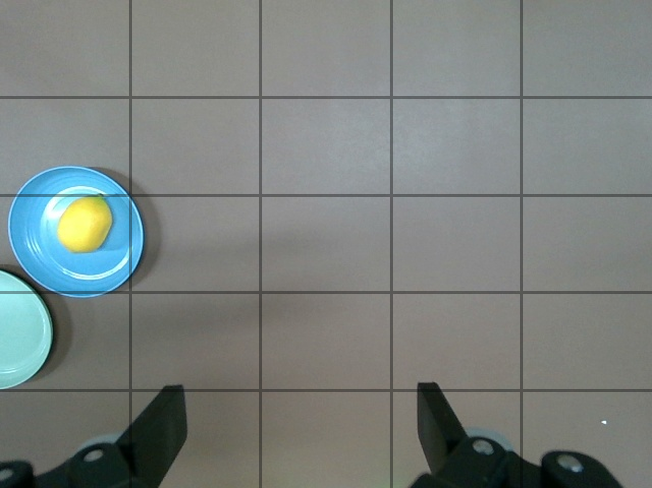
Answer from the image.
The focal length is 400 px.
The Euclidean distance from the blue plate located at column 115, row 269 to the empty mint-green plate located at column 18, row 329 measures 7.6 inches.
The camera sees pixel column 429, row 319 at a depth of 24.8 inches.
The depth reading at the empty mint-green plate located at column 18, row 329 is 24.5 inches.
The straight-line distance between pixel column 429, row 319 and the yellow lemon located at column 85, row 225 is 20.8 inches.
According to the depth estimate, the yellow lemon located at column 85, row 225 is 21.5 inches from the camera.
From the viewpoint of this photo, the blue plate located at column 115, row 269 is 23.8 inches away.
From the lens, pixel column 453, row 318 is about 24.8 inches away.
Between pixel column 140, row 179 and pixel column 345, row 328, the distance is 15.5 inches.
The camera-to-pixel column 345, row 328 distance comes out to 24.8 inches.
